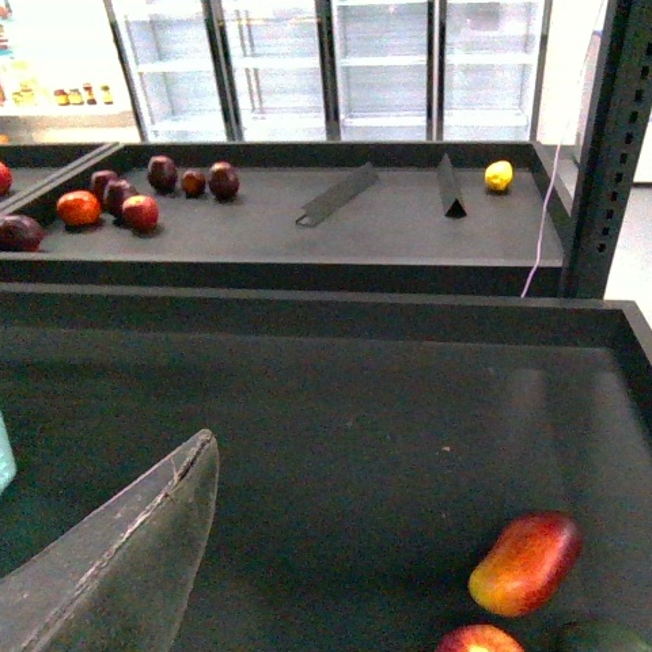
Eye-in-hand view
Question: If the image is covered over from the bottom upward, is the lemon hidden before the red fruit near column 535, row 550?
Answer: no

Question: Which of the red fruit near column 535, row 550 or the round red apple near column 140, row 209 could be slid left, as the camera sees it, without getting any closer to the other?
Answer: the round red apple

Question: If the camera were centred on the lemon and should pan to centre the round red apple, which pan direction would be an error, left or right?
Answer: right

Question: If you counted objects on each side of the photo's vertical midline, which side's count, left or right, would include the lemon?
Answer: right

